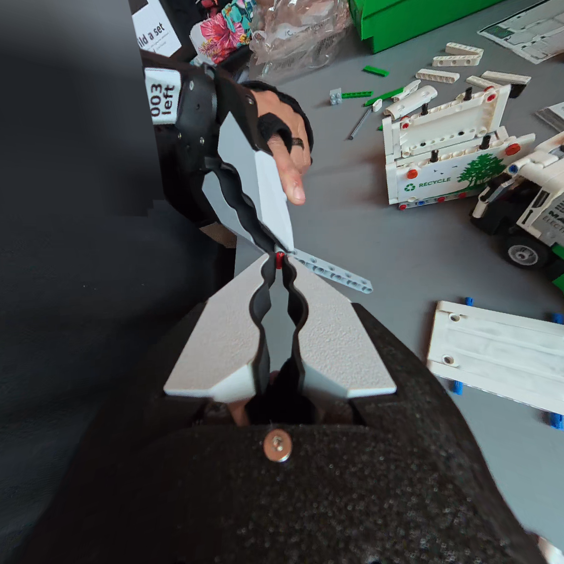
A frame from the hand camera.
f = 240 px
> How far away does the grey holed beam located at [332, 271] sit from the point where this was shot? Give it in centimetres.
16.3
> Estimate the camera's range to the spot at [217, 477]. Give it in centimetres.
4.5
> I want to know how far the spot at [310, 144] is from the spot at [38, 247]. Give it in centimetres.
24.2
> Say the depth of the wheeled cab located at [531, 207]. Give it in centimetres.
14.9
> I need the actual distance from the white panel located at [500, 351] to the spot at [455, 102], not the on-screen one. Give it in centimetres.
21.2
> Kindly provide the distance between the wheeled cab located at [531, 207] and the grey holed beam located at [332, 271]. Give it in centimetres.
12.9
> So how far is the spot at [555, 348] from the spot at [173, 40]? Give it in centimetres.
70.3
> What's the z-distance of the white panel located at [500, 351] from the camera? Give it in centimetres.
15.9
